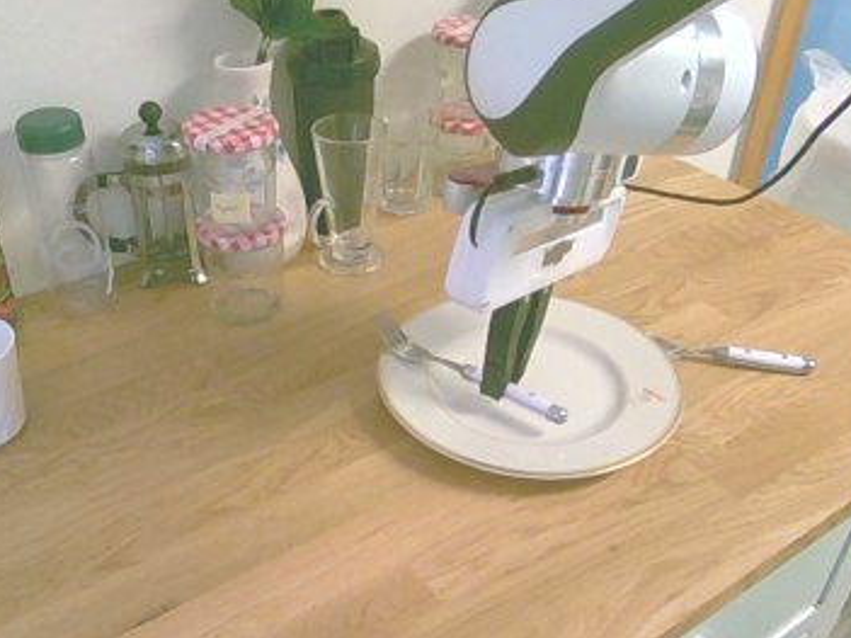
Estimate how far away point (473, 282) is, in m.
0.653
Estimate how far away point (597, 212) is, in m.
0.752
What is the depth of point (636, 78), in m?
0.526
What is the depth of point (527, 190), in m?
0.670
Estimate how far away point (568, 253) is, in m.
0.734
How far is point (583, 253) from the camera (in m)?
0.756
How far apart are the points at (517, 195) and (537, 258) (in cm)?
5.5
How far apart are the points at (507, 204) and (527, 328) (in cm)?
13.7
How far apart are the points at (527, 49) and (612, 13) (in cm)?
5.5
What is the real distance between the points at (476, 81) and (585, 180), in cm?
14.9
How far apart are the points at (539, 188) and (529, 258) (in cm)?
5.1
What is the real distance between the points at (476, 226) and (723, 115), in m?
0.164
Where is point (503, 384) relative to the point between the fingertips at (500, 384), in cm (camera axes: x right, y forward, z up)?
0.0, -1.3, 0.0
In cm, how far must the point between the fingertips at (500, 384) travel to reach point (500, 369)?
2.2
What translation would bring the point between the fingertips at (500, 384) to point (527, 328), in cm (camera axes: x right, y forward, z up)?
1.6, -2.9, 4.5
